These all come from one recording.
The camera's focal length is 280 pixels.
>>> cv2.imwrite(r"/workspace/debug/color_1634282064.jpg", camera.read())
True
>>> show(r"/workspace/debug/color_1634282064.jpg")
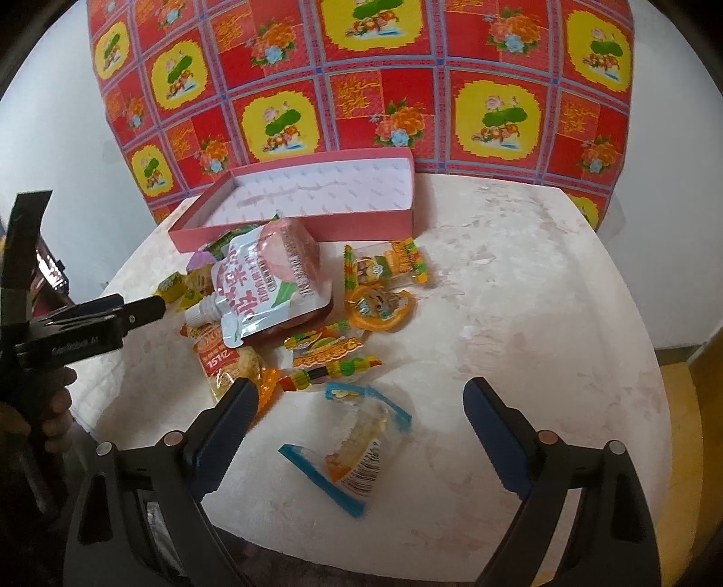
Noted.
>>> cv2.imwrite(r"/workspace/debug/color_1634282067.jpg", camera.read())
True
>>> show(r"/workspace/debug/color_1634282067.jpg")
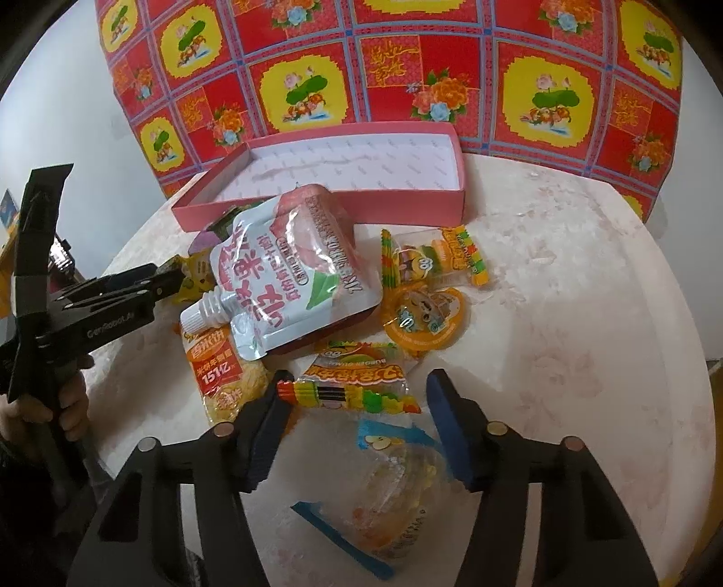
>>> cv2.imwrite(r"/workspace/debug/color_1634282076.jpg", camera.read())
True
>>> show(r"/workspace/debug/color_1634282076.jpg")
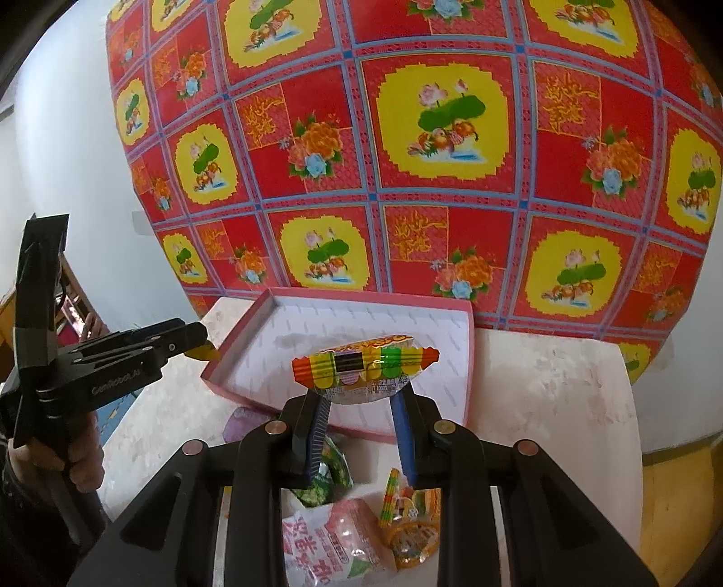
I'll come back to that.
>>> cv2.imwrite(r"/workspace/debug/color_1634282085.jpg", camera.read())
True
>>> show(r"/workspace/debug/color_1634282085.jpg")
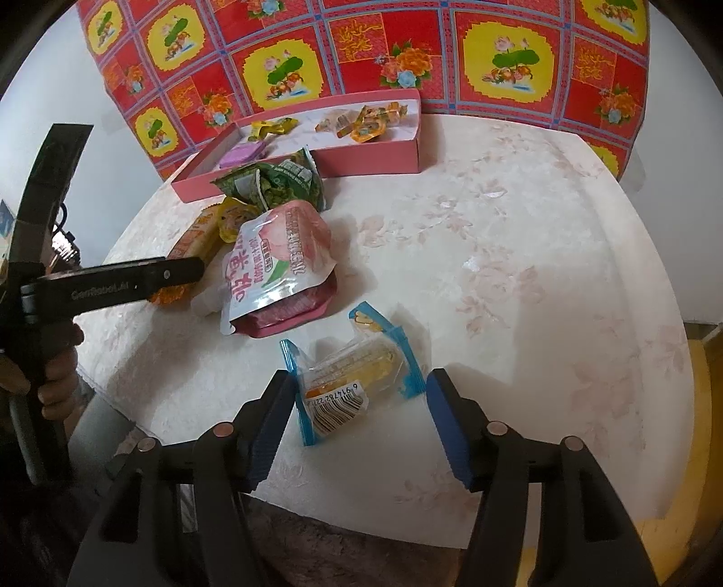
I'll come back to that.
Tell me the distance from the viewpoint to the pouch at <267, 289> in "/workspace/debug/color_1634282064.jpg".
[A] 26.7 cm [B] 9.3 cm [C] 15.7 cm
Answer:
C
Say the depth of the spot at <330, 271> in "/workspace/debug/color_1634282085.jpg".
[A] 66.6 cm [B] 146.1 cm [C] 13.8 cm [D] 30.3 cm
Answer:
C
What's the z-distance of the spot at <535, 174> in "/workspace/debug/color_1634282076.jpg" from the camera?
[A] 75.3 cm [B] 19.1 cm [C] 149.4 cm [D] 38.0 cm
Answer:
B
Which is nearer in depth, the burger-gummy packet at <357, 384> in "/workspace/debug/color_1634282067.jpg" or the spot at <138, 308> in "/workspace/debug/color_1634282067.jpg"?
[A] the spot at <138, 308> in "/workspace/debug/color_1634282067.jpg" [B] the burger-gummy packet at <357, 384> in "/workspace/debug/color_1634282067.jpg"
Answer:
B
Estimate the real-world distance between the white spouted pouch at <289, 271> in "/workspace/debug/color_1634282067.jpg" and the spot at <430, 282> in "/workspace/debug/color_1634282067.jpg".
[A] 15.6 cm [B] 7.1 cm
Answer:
B
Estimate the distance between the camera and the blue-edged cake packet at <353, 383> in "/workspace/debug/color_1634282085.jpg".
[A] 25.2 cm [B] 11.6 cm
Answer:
B
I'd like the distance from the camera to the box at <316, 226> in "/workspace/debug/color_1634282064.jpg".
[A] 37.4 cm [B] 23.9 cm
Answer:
B
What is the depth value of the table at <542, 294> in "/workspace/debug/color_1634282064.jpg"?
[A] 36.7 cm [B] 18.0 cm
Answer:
B
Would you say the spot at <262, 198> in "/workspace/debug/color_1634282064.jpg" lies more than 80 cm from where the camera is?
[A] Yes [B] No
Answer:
B
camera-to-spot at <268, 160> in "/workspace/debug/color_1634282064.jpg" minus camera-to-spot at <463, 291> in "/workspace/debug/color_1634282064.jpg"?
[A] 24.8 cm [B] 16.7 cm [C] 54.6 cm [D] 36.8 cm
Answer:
B
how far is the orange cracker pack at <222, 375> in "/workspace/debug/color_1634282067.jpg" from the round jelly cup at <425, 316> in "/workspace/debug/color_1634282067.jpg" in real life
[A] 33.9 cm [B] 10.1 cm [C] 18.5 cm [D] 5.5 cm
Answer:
B
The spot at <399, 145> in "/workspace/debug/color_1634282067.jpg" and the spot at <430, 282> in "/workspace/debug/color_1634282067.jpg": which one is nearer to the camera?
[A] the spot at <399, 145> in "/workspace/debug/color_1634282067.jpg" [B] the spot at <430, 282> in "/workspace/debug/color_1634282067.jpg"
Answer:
B
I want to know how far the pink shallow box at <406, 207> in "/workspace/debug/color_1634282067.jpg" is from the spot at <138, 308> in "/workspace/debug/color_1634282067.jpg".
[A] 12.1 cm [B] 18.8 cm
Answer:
B
